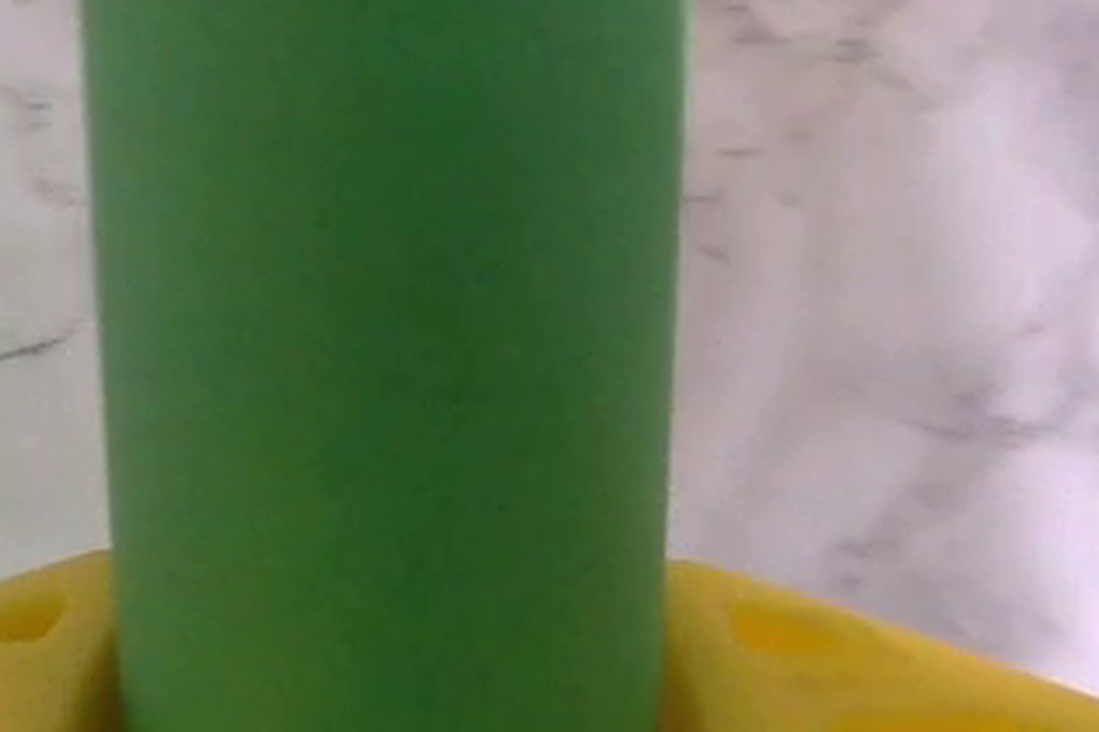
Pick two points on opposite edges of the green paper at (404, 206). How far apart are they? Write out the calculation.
Physical size ≈ 3.0 cm
Opposite edges: (96, 206), (673, 206)
Apparent size = 673 − 96 = 577 px
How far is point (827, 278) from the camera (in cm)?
29.0
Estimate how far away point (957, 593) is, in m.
0.322
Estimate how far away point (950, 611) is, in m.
0.320
